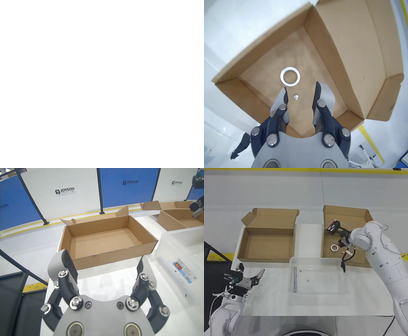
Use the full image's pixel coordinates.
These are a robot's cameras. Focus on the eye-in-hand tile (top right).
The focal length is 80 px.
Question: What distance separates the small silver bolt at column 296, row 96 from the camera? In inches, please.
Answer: About 8.8 inches.

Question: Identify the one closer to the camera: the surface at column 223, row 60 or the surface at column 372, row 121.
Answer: Pretty sure it's the surface at column 223, row 60.

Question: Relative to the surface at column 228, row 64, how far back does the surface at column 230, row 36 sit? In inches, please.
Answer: The surface at column 230, row 36 is farther by 1.8 inches.

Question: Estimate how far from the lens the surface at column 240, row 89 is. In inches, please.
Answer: It's 6.7 inches away.

